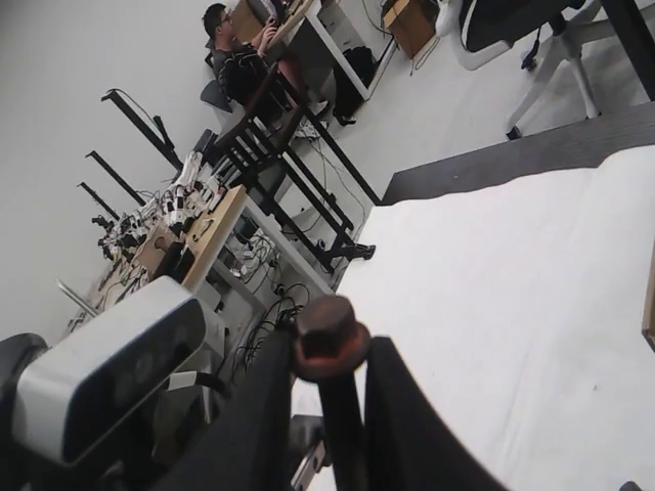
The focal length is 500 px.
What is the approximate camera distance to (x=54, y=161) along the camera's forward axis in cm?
313.6

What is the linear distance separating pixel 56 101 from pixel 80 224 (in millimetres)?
765

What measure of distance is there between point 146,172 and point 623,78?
106.71 inches

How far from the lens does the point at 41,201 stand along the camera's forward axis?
3084 mm

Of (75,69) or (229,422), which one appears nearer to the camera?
(229,422)

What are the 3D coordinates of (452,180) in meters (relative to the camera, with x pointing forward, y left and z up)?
(0.739, -0.178, 0.063)

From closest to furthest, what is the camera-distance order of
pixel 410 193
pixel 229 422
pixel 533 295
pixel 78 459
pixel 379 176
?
pixel 229 422
pixel 78 459
pixel 533 295
pixel 410 193
pixel 379 176

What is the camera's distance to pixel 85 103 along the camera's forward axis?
3.247 metres

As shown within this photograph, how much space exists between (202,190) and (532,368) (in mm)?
1713

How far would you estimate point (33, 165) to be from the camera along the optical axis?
3085mm

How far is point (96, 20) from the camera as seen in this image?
331.7 cm

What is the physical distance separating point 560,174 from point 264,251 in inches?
86.86

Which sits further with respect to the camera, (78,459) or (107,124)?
(107,124)

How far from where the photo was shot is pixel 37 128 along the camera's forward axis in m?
3.116

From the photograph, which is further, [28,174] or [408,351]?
[28,174]

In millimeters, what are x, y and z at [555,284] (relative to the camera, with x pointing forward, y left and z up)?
(487, -212, -57)

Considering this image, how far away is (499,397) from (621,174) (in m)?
0.249

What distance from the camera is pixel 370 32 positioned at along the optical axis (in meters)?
3.906

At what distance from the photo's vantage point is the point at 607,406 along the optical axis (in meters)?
0.381

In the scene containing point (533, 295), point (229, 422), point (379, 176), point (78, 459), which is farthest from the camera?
point (379, 176)

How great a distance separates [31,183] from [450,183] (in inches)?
119.42

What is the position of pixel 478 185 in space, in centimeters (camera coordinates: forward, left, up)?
(68.5, -19.8, 5.1)

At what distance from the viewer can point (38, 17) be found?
3152mm
